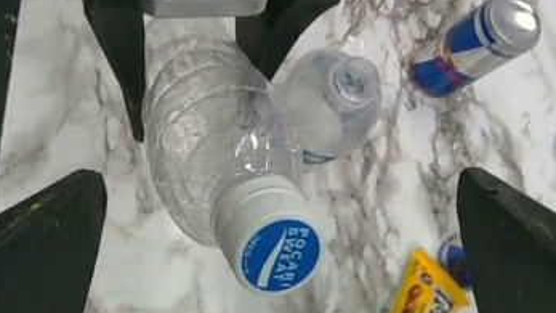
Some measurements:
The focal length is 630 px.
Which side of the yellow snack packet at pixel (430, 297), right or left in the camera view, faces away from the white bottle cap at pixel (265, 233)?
Right
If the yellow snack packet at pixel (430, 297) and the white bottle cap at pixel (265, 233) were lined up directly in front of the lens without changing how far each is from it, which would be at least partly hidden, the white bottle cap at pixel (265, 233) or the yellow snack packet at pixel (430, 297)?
The yellow snack packet
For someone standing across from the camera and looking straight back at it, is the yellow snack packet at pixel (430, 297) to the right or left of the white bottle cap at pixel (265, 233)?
Left
